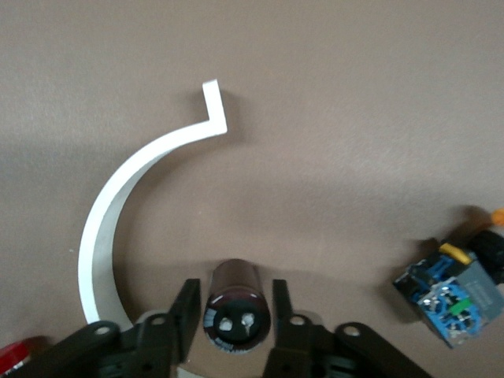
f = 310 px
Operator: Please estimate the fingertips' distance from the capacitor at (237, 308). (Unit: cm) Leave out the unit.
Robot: 4.0
